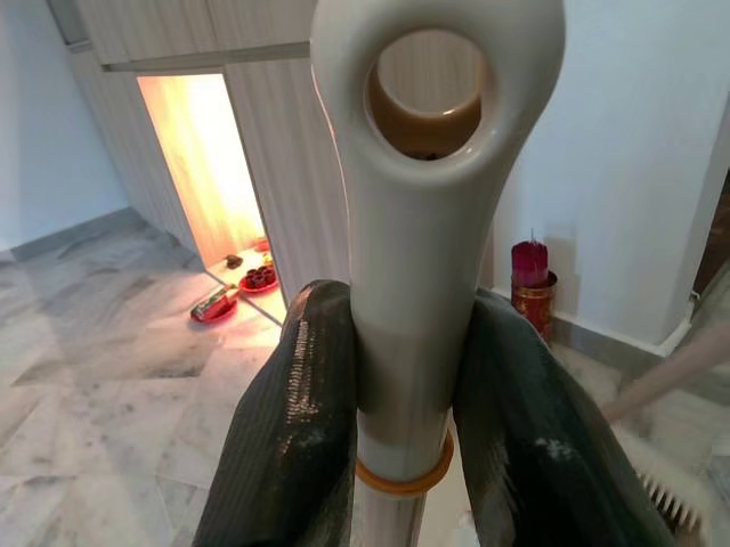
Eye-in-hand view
Prompt: What is the distance between the camera and point 185,517 (cm)? Answer in JSON.
Response: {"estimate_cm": 90.6}

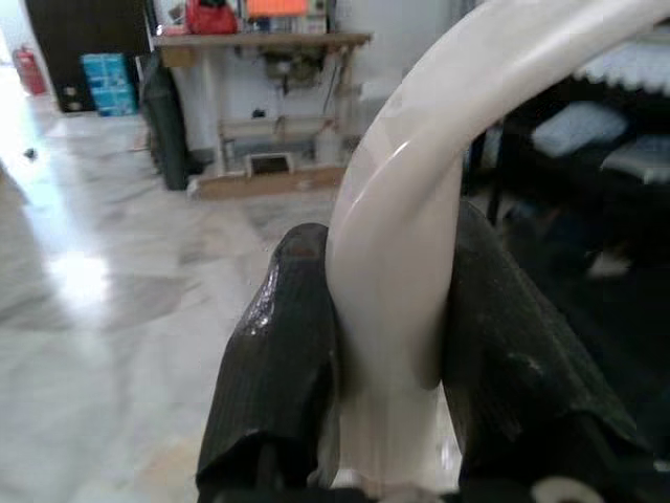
Prompt: What is the distance between the camera and point 533,486 (cm)? Answer in JSON.
Response: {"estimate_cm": 9.2}

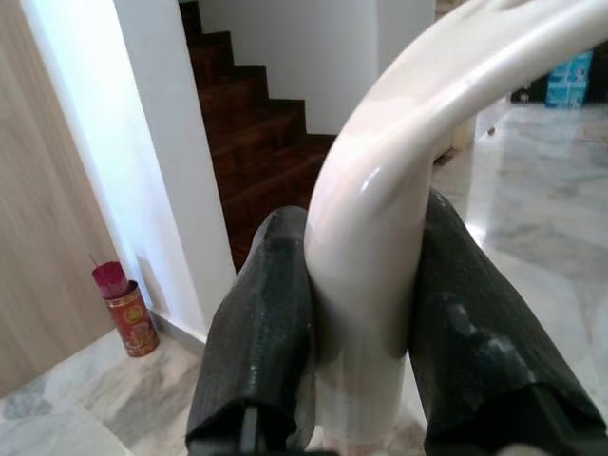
Prompt: What is the distance between the camera and point 76,100 (cm)? Answer in JSON.
Response: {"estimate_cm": 94.9}

